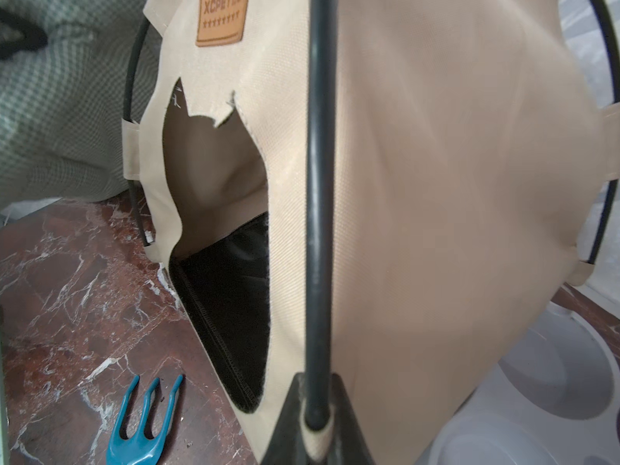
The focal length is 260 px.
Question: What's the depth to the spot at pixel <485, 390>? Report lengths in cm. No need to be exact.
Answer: Approx. 28 centimeters.

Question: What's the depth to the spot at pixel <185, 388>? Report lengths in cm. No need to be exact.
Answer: Approx. 35 centimeters.

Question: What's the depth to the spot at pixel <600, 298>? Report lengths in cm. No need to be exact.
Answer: Approx. 37 centimeters.

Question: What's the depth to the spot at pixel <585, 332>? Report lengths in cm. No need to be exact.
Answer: Approx. 30 centimeters.

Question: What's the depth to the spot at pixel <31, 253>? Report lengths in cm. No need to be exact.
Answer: Approx. 49 centimeters.

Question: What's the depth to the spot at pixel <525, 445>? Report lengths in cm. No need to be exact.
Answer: Approx. 26 centimeters.

